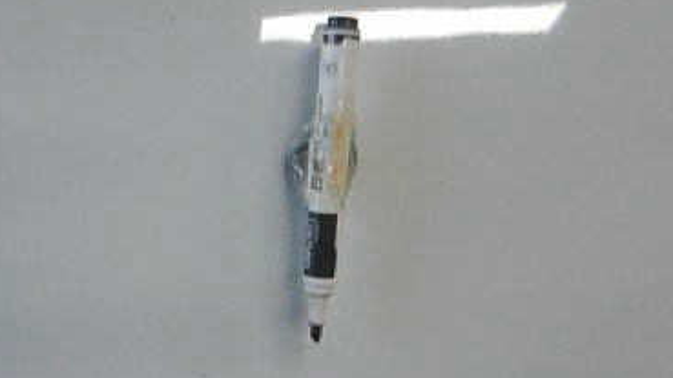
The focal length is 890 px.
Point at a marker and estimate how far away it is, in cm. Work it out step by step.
Pixel: (332, 128)
Edges: (318, 340), (337, 18)
Apparent size = √((337 - 318)² + (340 - 18)²) = 323 px
Actual size ≈ 13.4 cm
Distance from the camera = focal length · actual size / apparent size = 890 · 13.4 / 323 = 36.9 cm
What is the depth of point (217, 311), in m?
0.409
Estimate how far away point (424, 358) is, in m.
0.416
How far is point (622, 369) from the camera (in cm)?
42.0
